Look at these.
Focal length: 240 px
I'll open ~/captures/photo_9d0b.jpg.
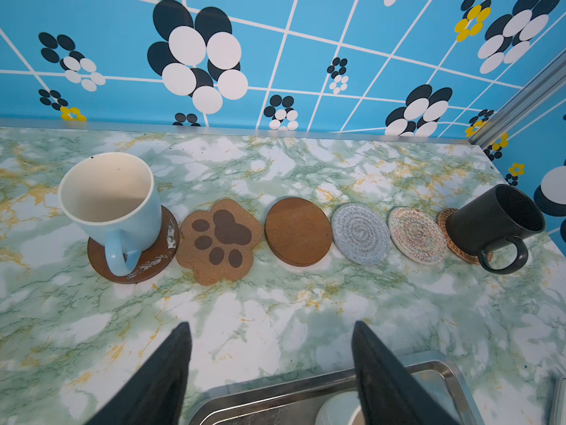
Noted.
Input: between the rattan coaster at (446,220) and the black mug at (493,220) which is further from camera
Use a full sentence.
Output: Of the rattan coaster at (446,220) and the black mug at (493,220), the one farther from the camera is the rattan coaster.
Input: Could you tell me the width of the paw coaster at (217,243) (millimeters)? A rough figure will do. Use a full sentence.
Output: The paw coaster at (217,243) measures 123 millimeters across.
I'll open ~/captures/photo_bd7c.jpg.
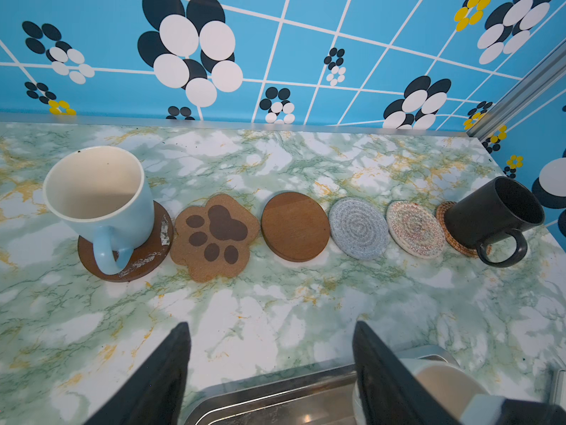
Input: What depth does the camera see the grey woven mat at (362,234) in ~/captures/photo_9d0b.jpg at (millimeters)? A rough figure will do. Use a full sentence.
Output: The grey woven mat at (362,234) in ~/captures/photo_9d0b.jpg appears at a camera distance of 403 millimeters.
